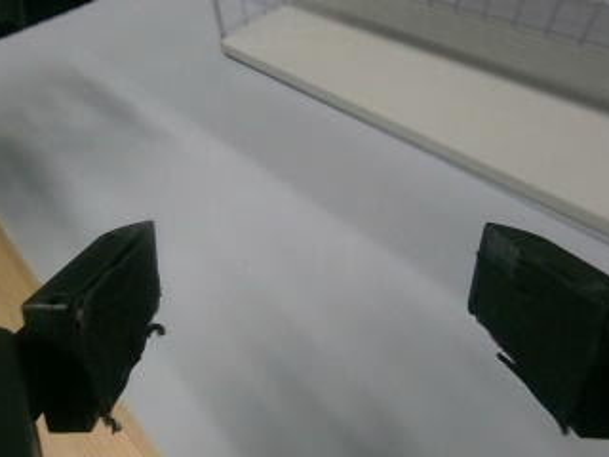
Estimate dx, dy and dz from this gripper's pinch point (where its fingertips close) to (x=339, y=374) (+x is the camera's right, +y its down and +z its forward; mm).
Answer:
(16, 61, 79)

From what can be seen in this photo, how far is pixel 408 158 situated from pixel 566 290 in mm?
212

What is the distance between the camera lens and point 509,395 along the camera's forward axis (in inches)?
7.23

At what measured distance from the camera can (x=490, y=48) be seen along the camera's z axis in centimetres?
32.4

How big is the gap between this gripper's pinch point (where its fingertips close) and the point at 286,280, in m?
0.11

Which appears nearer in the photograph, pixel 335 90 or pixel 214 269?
pixel 214 269

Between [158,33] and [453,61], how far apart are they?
0.28 metres

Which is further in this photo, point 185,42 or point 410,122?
point 185,42

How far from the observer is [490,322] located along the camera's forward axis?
92 mm

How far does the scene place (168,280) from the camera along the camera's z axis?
22.7cm

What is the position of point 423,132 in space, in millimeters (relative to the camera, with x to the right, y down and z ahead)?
(76, -62, 271)

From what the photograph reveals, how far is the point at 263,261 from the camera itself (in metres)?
0.23

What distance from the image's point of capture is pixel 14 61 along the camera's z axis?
15.41 inches

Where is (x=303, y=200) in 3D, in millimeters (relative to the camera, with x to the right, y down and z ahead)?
(-1, -17, 258)

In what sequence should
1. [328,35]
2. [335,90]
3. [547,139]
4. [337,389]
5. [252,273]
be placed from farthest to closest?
[328,35], [335,90], [547,139], [252,273], [337,389]

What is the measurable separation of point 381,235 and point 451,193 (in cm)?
5.4

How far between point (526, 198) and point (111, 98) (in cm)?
32.2

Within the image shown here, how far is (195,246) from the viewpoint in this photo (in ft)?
0.79

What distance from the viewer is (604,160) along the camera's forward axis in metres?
0.24

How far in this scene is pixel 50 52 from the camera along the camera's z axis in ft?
1.31

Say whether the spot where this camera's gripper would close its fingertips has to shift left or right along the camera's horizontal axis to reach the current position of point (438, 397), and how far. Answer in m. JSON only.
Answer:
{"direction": "right", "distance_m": 0.058}

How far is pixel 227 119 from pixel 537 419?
0.864 ft

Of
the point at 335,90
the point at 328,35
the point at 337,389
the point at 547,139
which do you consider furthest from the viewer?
the point at 328,35

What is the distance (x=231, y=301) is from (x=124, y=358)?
0.15 m

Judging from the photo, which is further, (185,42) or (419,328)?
(185,42)

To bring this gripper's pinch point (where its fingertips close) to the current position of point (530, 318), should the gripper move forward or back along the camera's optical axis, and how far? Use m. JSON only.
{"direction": "back", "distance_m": 0.032}

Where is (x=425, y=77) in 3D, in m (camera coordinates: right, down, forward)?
(0.087, -0.110, 0.307)
